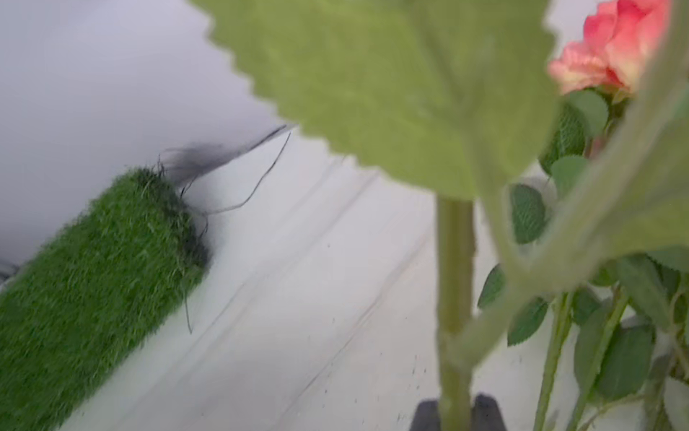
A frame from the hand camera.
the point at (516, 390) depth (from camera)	29.3 centimetres.
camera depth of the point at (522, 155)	6.1 centimetres.
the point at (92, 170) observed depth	67.6 centimetres.
